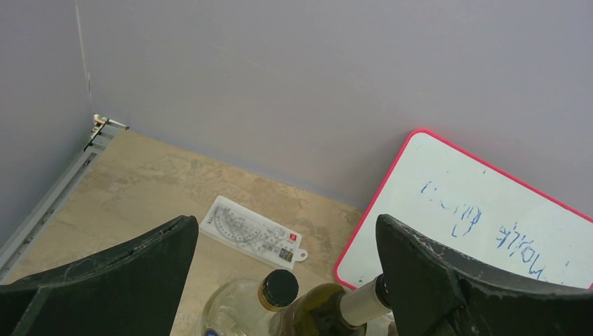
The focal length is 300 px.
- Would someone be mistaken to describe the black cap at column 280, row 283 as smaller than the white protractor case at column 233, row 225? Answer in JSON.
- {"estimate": "no"}
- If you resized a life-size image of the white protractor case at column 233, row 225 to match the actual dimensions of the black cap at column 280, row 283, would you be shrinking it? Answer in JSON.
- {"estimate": "yes"}
